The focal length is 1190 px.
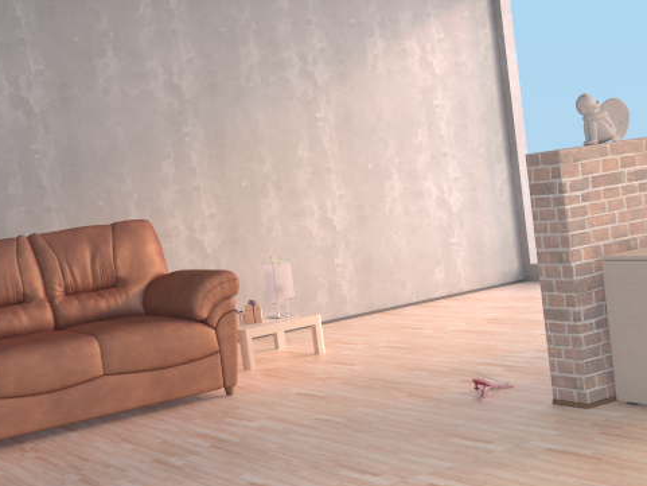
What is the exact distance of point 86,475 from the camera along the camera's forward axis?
482cm

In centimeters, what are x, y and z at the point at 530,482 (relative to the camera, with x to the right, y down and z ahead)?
(68, 79, 394)

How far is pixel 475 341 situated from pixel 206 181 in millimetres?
2245

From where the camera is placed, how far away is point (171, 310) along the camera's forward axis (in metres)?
6.29

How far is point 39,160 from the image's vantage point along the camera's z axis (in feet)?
24.4

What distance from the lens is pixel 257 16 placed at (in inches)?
326

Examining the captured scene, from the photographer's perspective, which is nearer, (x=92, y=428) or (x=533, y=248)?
(x=92, y=428)

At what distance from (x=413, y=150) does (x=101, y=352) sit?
3.80 meters

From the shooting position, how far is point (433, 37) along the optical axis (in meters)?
9.06

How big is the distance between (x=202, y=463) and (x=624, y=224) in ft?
6.58

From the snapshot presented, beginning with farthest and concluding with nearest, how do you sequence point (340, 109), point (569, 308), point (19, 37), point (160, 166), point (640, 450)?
point (340, 109) → point (160, 166) → point (19, 37) → point (569, 308) → point (640, 450)

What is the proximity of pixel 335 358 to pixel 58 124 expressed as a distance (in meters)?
2.32

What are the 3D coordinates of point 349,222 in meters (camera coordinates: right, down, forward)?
(0.18, -0.14, 8.64)

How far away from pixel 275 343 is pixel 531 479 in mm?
3799

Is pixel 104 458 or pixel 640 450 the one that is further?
pixel 104 458

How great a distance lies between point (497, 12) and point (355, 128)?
1.59 meters

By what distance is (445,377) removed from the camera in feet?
19.5

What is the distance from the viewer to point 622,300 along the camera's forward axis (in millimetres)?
4790

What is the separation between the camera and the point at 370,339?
24.6 feet

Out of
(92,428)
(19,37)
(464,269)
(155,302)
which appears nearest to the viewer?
(92,428)

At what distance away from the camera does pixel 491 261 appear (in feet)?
30.6

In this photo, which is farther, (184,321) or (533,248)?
(533,248)

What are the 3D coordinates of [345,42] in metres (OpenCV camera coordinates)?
(0.15, -1.44, 8.65)
